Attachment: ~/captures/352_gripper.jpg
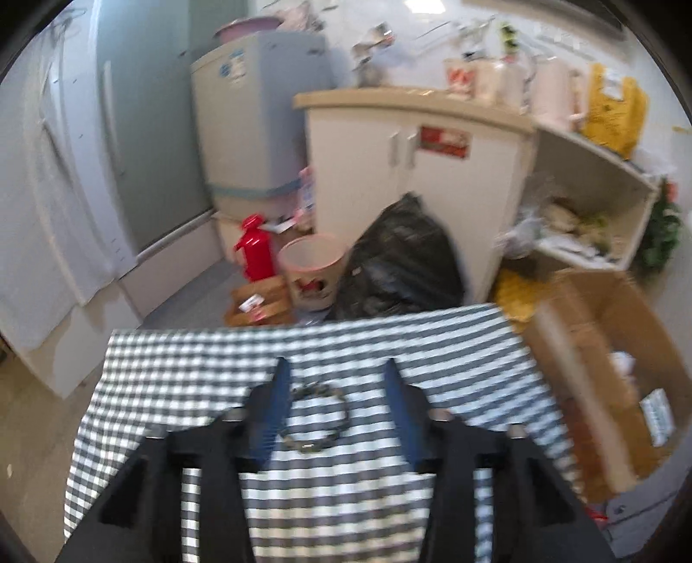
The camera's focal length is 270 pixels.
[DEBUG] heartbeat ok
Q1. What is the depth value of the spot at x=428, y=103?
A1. The distance from the camera to the spot at x=428, y=103 is 53.9 cm.

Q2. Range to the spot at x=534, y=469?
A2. The spot at x=534, y=469 appears at a camera distance of 4.9 cm.

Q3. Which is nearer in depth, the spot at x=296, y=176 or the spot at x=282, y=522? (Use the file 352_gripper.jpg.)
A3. Checking the spot at x=296, y=176 against the spot at x=282, y=522, the one with less depth is the spot at x=282, y=522.

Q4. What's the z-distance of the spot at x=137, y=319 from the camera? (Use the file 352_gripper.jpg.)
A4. The camera sees the spot at x=137, y=319 at a depth of 100.2 cm.

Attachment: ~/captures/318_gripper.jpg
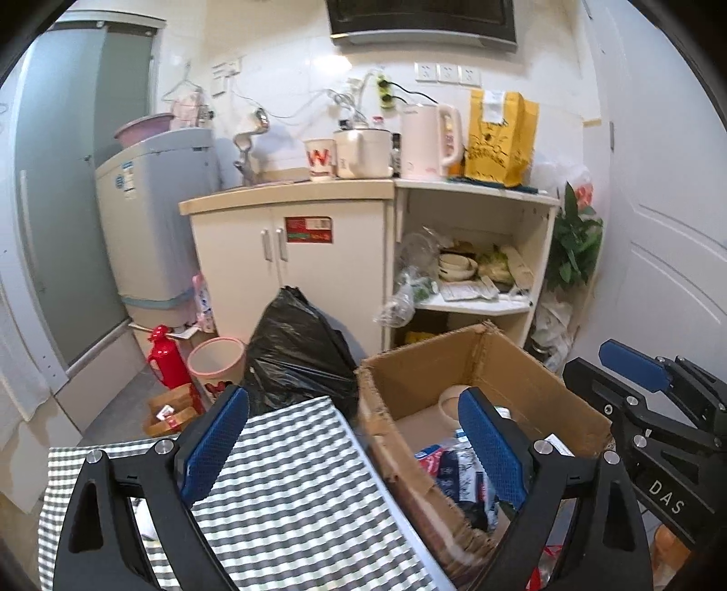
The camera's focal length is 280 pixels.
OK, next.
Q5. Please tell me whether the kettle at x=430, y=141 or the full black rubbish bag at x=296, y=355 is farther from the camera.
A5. Of the kettle at x=430, y=141 and the full black rubbish bag at x=296, y=355, the one with the larger depth is the full black rubbish bag.

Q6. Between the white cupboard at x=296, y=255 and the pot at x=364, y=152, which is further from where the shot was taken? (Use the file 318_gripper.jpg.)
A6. Measured from the camera, the farther of the pot at x=364, y=152 and the white cupboard at x=296, y=255 is the white cupboard.

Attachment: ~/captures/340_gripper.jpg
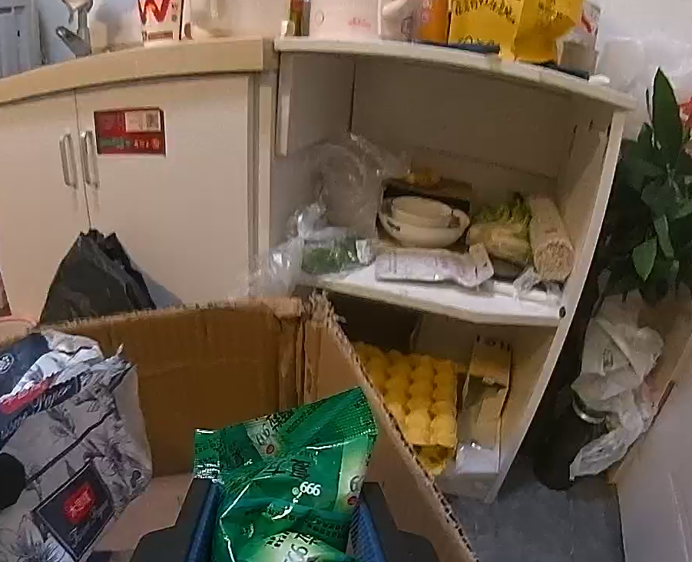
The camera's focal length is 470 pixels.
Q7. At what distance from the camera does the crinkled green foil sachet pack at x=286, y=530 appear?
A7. Looking through the camera, the crinkled green foil sachet pack at x=286, y=530 is about 9.3 cm away.

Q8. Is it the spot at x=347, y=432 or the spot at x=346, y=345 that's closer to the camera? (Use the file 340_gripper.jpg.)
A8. Comparing how far the spot at x=347, y=432 and the spot at x=346, y=345 are from the camera, the nearer is the spot at x=347, y=432.

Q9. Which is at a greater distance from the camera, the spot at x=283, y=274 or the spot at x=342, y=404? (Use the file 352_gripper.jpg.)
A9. Comparing the spot at x=342, y=404 and the spot at x=283, y=274, the more distant object is the spot at x=283, y=274.

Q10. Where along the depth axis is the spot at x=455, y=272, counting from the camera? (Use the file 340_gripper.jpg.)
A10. From the lens, the spot at x=455, y=272 is about 75.4 cm away.

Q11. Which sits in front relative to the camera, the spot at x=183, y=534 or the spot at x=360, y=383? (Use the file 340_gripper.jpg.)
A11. Of the two, the spot at x=183, y=534 and the spot at x=360, y=383, the one nearest the camera is the spot at x=183, y=534.

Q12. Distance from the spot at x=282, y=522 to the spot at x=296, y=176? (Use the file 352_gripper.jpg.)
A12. Taking depth into account, the spot at x=296, y=176 and the spot at x=282, y=522 are 104.5 cm apart.

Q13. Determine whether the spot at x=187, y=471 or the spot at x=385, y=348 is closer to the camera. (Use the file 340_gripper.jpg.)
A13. Of the spot at x=187, y=471 and the spot at x=385, y=348, the camera is closer to the spot at x=187, y=471.

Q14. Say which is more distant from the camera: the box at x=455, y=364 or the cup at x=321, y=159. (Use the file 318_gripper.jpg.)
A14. Of the box at x=455, y=364 and the cup at x=321, y=159, the one sitting further away is the cup.

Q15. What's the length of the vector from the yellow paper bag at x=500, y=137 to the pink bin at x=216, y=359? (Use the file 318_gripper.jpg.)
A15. The segment joining the yellow paper bag at x=500, y=137 and the pink bin at x=216, y=359 has a length of 127.2 cm.

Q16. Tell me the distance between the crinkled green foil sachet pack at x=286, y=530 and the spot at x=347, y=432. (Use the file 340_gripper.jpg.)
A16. A string stretched from the crinkled green foil sachet pack at x=286, y=530 to the spot at x=347, y=432 would measure 2.9 cm.

